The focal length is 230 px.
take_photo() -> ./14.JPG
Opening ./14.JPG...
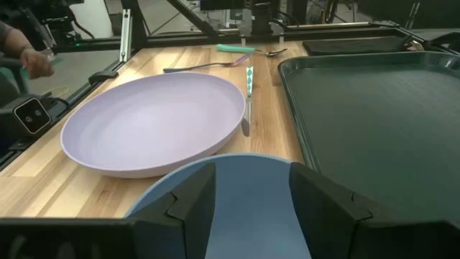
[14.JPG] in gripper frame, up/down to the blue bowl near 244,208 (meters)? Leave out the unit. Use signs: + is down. 0.071
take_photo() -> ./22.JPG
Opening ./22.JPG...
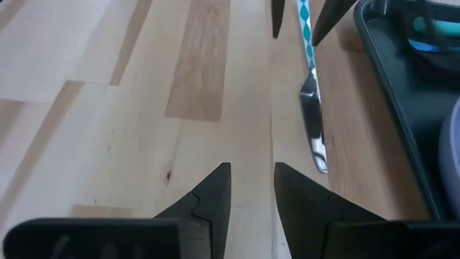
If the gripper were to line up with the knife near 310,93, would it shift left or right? right
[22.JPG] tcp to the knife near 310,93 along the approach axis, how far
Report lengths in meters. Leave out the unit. 0.123
